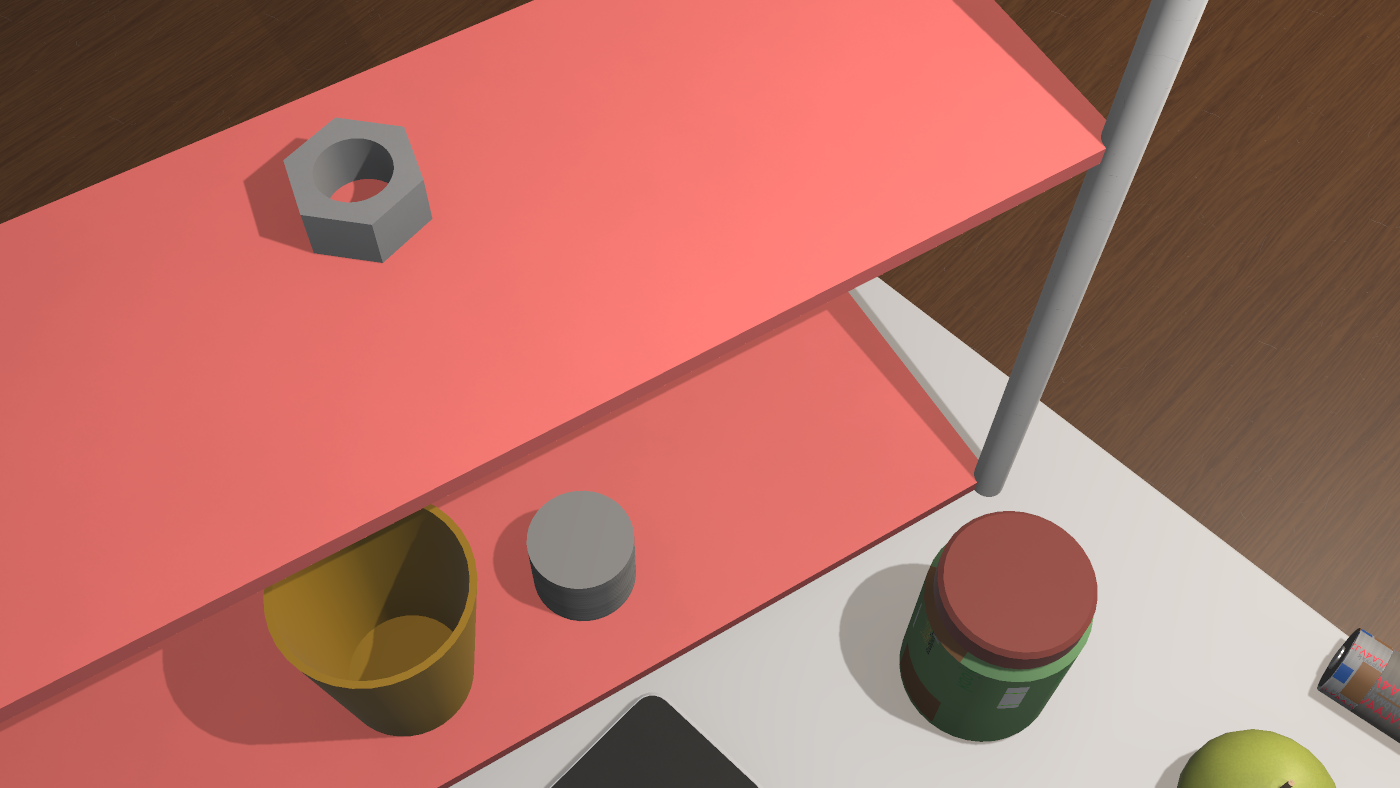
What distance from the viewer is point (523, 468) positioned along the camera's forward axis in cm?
71.8

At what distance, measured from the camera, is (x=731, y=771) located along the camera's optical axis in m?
0.648

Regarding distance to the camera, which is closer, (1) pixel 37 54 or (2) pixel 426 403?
(2) pixel 426 403

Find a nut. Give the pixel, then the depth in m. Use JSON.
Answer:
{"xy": [346, 164], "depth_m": 0.485}

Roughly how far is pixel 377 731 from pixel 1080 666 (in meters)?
0.310

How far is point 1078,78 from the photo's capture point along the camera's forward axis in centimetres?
165.2

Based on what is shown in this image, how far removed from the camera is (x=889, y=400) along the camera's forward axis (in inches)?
29.13

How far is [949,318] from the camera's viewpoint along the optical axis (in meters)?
1.495

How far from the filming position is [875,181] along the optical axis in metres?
0.496

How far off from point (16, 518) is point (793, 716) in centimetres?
35.0

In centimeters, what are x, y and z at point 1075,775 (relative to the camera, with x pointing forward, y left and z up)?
(65.7, -16.2, -16.4)

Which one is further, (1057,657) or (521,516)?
(521,516)

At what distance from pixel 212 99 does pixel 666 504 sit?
3.607 ft

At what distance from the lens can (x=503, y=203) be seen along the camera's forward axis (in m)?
0.490

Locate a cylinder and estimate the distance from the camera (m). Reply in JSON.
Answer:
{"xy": [582, 555], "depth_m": 0.656}

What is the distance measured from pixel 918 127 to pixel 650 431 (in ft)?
0.867

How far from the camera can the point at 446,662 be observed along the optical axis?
0.582 meters

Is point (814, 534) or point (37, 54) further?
point (37, 54)

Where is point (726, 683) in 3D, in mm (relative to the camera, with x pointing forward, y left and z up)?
(676, -12, -128)
